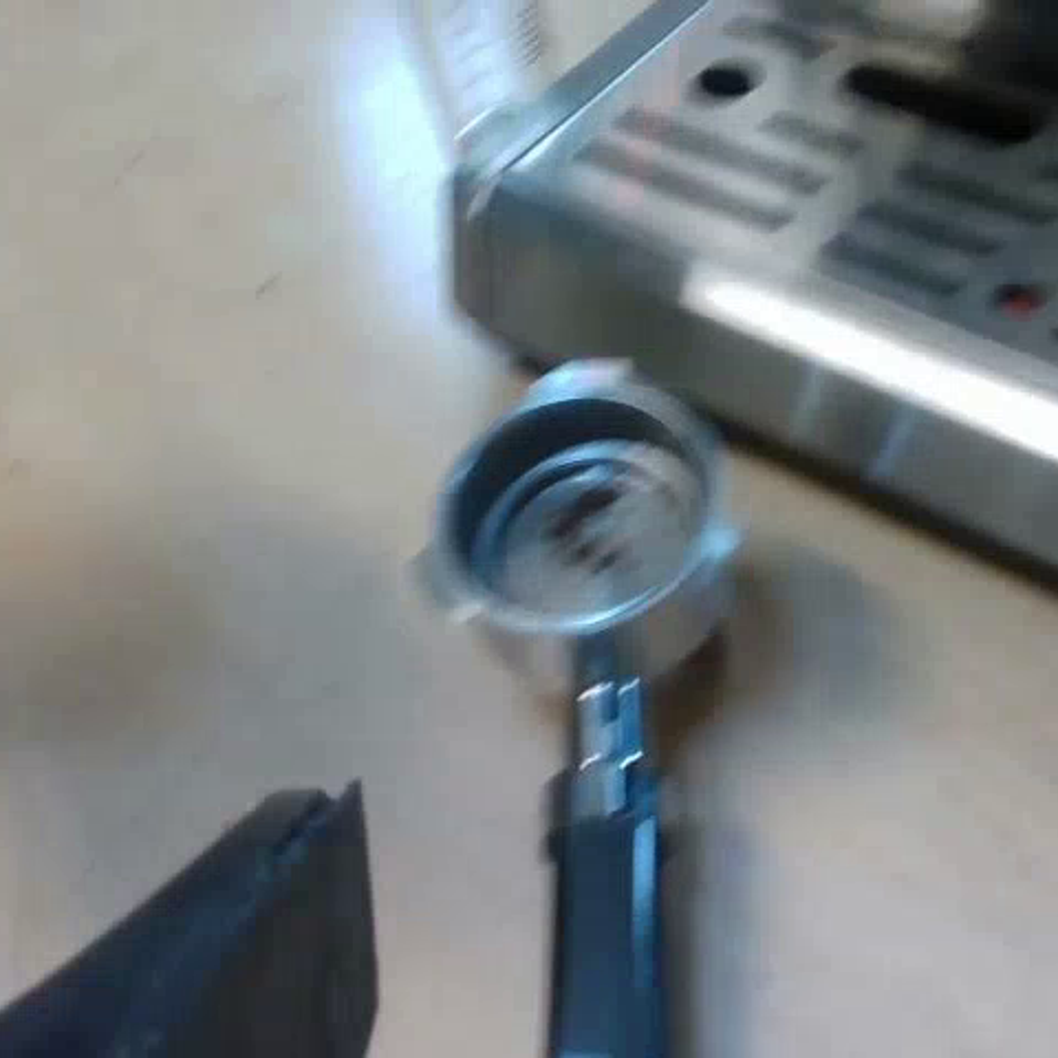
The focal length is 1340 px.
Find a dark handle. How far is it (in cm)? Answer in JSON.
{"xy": [607, 990], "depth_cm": 24.4}
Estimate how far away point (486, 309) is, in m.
0.374
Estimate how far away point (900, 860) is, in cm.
28.5
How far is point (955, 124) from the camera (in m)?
0.348
